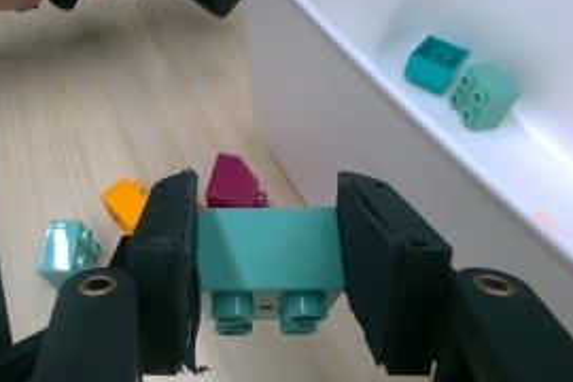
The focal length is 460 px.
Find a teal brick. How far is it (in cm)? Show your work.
Pixel: (484, 98)
Edge pixels: (459, 81), (506, 112)
Span in pixels = sqrt((506 - 459)^2 + (112 - 81)^2) = 56 px
True span ≈ 3.6 cm
Depth = focal length * true span / span in pixels = 460 * 3.6 / 56 = 29.6 cm
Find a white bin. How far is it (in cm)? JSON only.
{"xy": [544, 194], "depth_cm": 27.8}
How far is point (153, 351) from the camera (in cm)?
7.6
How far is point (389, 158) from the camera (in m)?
0.162
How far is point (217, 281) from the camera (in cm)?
9.1
